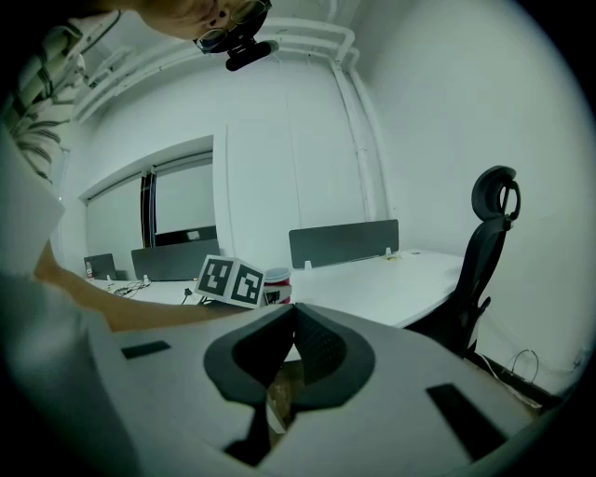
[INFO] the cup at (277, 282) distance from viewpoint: 32.6 centimetres
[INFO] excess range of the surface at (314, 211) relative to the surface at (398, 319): 65.7 centimetres
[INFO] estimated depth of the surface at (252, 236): 90.9 centimetres
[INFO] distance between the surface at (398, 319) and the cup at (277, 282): 34.2 centimetres
